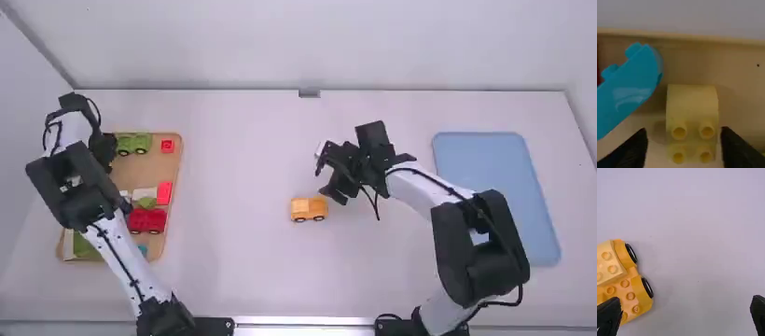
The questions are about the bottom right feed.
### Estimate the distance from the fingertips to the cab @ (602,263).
0.104 meters

